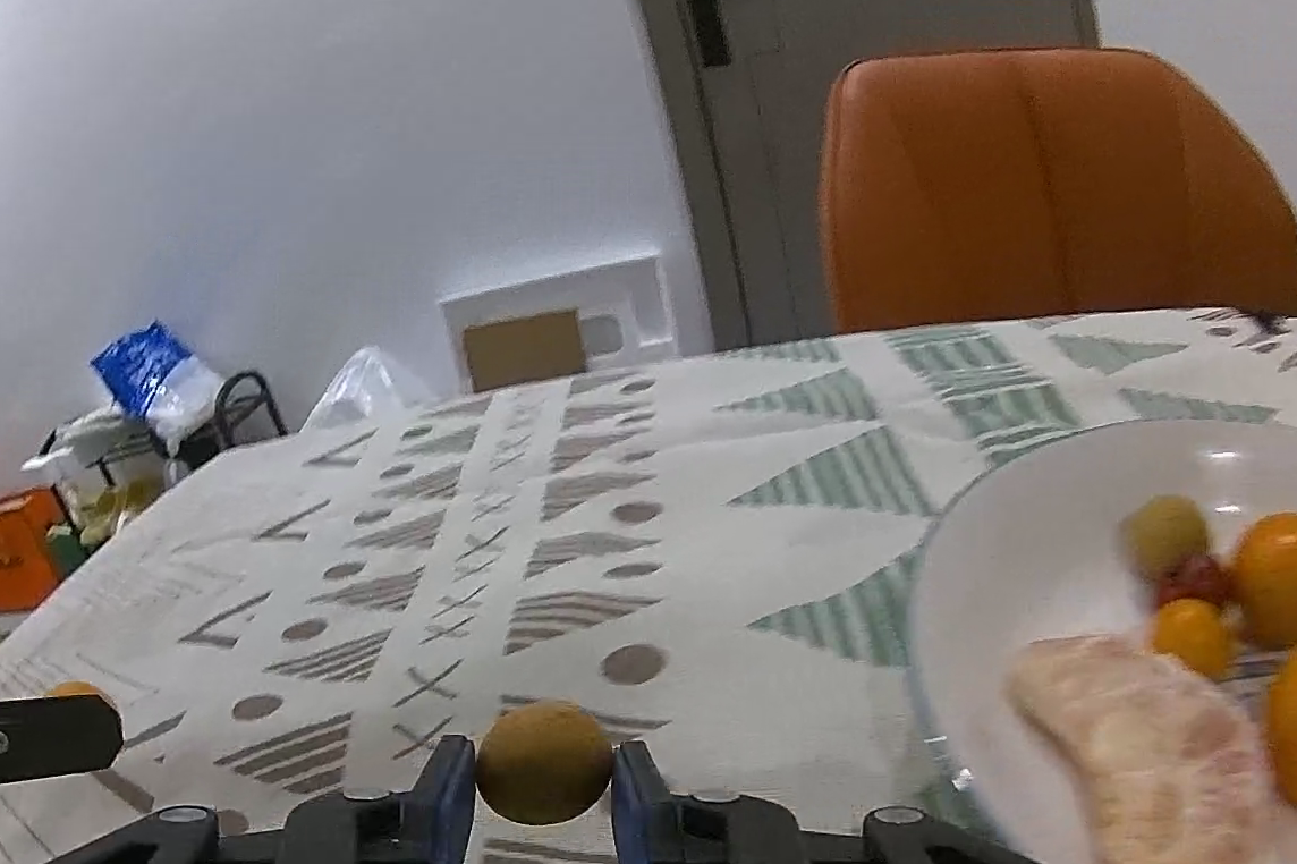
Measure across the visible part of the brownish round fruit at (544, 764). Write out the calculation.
True size: about 1.9 cm
Edges: (544, 701), (544, 824)
Size in pixels = 824 - 701 = 123 px
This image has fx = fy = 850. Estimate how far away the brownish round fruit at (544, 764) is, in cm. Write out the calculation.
Distance from the camera = focal length * true size / size in pixels = 850 * 1.9 / 123 = 13.1 cm
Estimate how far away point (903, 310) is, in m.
0.56
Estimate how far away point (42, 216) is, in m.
1.69
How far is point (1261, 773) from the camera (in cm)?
12.3
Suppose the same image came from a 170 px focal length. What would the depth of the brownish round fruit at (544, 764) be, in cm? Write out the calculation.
Distance from the camera = focal length * true size / size in pixels = 170 * 1.9 / 123 = 2.6 cm
